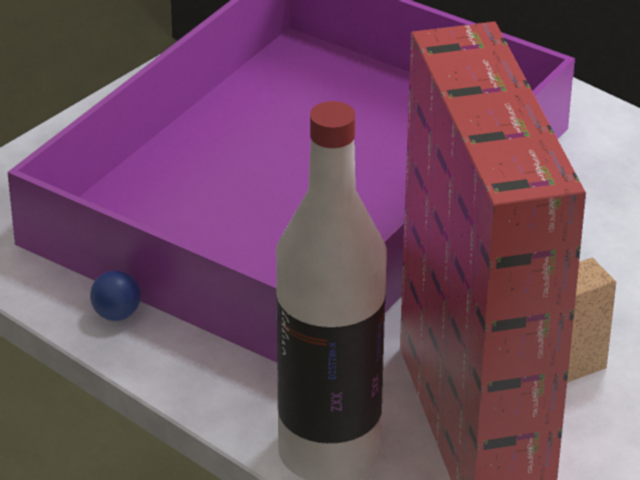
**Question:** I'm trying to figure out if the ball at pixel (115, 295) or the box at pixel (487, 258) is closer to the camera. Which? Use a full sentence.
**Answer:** In the comparison between the ball at pixel (115, 295) and the box at pixel (487, 258), the closer to the camera is the box.

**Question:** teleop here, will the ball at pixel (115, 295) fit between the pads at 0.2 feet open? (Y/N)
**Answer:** Y

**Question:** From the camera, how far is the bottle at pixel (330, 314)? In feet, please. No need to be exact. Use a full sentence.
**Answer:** The range from the camera to the bottle at pixel (330, 314) is 5 feet.

